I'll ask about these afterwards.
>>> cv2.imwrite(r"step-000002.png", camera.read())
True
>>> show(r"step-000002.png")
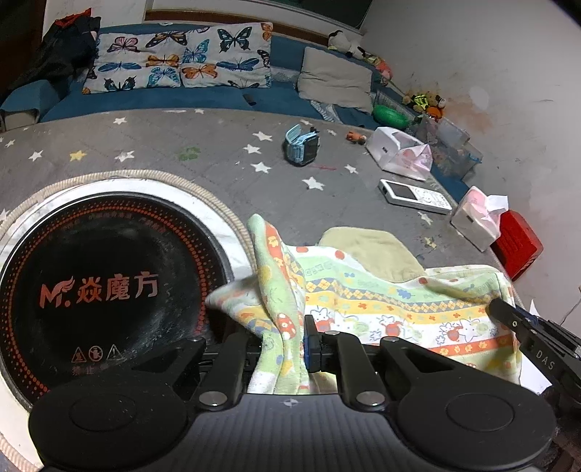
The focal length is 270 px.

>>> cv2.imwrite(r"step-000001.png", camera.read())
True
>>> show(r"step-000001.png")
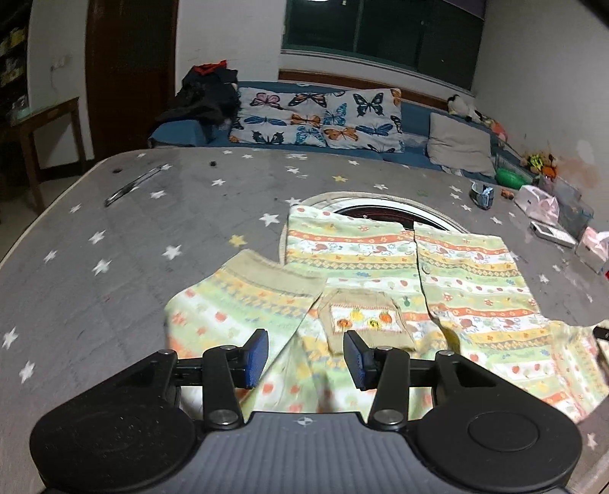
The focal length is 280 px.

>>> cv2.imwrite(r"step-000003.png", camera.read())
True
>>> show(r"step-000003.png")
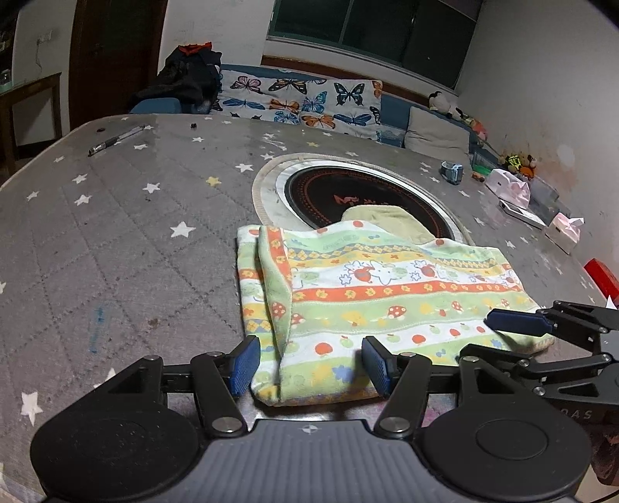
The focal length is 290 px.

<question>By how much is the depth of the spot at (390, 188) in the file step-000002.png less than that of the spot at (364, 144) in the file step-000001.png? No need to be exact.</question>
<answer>135 centimeters</answer>
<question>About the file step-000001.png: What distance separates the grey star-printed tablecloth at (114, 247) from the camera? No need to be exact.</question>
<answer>~29 centimeters</answer>
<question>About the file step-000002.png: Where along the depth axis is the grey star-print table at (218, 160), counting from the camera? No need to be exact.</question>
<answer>~32 centimeters</answer>
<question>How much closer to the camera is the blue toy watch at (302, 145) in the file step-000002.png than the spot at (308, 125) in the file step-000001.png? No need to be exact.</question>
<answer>133 centimeters</answer>
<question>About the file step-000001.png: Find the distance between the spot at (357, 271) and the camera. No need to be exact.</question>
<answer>~31 centimeters</answer>
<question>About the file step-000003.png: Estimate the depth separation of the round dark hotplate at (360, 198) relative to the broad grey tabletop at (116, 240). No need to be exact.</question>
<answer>~17 centimeters</answer>
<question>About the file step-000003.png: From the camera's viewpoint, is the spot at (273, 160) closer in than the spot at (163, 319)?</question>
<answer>no</answer>
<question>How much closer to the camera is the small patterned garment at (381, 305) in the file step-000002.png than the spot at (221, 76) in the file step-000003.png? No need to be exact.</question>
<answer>130 centimeters</answer>
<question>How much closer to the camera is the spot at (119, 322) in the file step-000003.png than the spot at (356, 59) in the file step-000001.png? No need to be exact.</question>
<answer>187 centimeters</answer>
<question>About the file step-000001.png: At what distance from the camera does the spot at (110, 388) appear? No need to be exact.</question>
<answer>~6 centimeters</answer>
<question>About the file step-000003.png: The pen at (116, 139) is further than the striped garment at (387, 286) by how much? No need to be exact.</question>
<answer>~16 centimeters</answer>
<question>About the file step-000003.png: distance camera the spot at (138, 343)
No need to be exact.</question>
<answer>~16 centimeters</answer>
